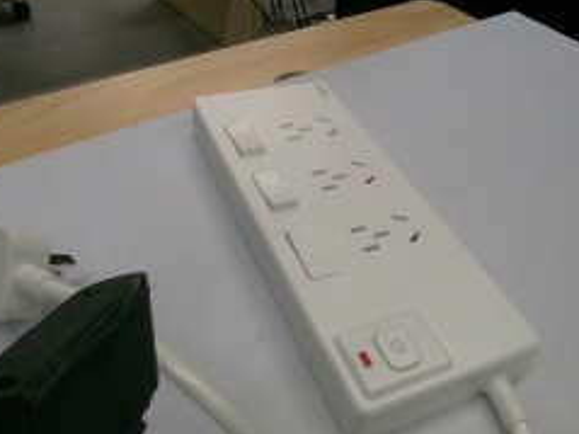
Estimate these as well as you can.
Query: If the image were rotated 180 degrees in its own plane, which side of the white plug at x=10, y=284 would the power strip be on, left or right?
Result: Left.
Query: If you pull the white plug toward the centre of the photo, on which side of it are you, right or left?
Result: Right.
Query: With x growing to the right, is centre_x minus the power strip's x less than zero?
Result: Yes.
